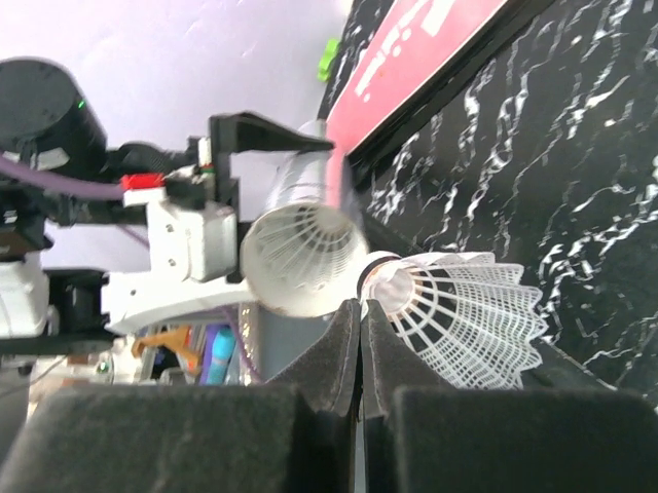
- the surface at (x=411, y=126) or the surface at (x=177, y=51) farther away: The surface at (x=177, y=51)
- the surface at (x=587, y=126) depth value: 0.375 metres
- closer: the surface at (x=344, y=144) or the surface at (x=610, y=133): The surface at (x=610, y=133)
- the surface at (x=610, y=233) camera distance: 0.352 metres
